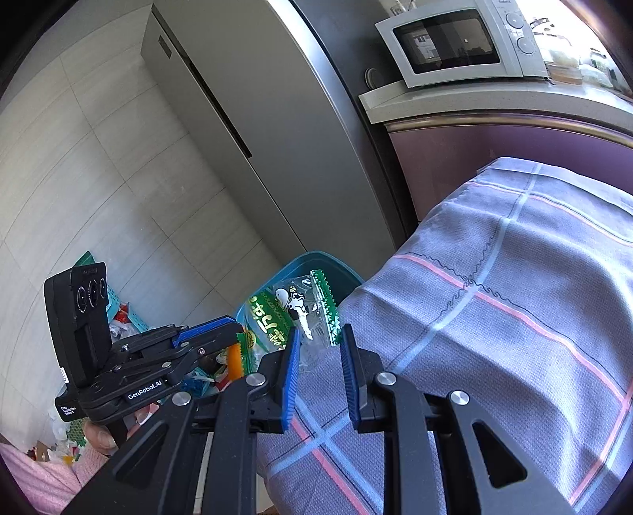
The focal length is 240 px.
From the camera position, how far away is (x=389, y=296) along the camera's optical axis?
0.189 metres

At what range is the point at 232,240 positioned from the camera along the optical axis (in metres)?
1.330

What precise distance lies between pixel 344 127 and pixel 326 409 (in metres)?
0.566

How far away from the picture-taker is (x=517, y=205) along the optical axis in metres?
0.175

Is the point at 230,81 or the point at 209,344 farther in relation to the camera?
the point at 230,81

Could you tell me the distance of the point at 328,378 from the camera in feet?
0.535

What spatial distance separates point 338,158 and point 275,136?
237 mm

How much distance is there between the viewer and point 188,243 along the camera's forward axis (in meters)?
1.169

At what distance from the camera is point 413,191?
2.042 ft

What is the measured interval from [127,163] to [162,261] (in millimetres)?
573

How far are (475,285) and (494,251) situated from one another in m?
0.037

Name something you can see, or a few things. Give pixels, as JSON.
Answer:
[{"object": "clear wrapper", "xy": [293, 309]}]

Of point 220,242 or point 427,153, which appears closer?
point 427,153

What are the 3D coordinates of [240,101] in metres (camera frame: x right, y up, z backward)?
(-0.251, 0.559, -0.612)

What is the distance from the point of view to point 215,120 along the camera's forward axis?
0.768 m

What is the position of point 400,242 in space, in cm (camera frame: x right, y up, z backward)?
(25.6, 9.9, -72.8)

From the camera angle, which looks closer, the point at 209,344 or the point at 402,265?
the point at 209,344

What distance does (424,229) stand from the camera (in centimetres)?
22.4
